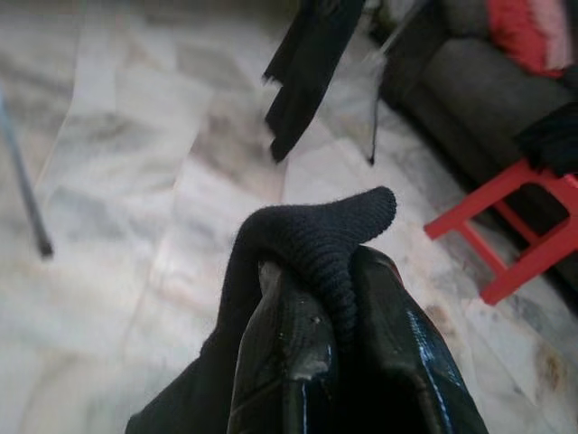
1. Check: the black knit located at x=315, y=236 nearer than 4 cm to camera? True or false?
false
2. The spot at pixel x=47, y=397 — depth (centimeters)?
61.5 cm
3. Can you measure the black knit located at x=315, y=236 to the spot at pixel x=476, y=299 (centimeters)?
127.2 cm
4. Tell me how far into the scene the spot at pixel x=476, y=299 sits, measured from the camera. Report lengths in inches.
46.0 in
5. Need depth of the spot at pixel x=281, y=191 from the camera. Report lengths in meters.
1.102 m
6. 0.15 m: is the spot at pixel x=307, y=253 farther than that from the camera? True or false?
false
